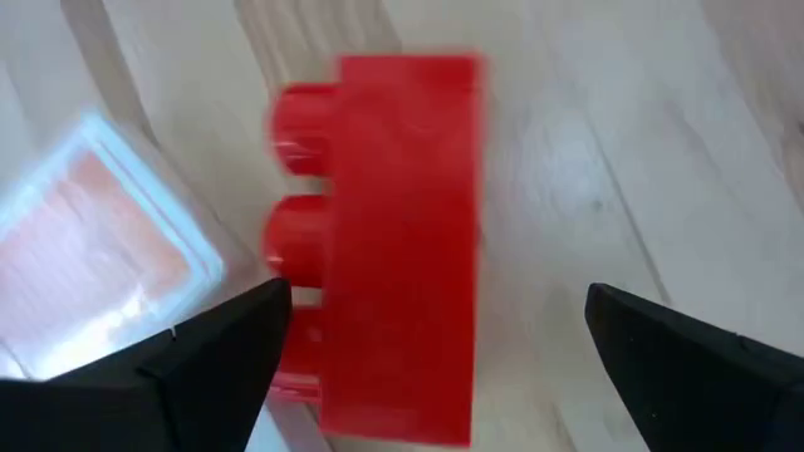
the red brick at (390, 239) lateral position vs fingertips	1.4 centimetres to the left
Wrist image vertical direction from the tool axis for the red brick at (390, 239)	Up
